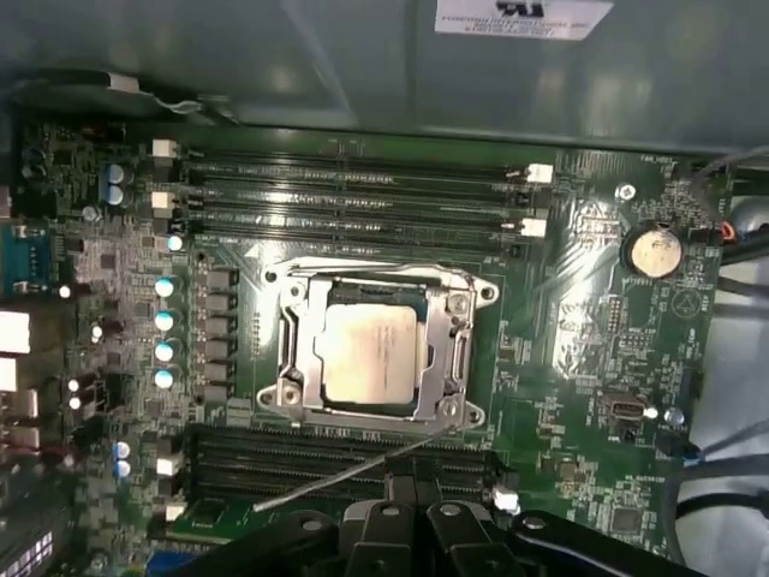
If the robot shifts sideways to the camera's left, does it go away from or toward the round coin battery near (655, 251)?

Away from.

Asked which side of the round coin battery near (655, 251) the cpu near (369, 351) is on, which answer would be a lie, left or right?

Right.

